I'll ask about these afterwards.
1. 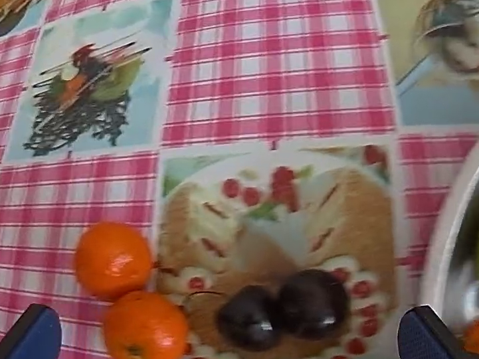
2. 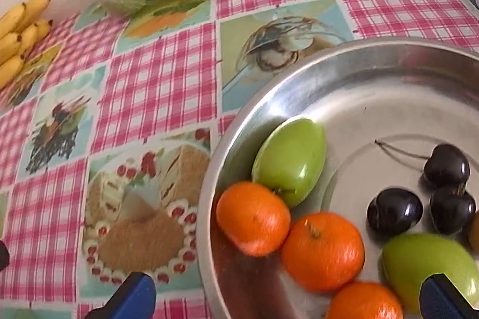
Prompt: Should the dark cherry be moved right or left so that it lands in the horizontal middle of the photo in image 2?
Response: left

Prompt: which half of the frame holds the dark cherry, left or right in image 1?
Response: right

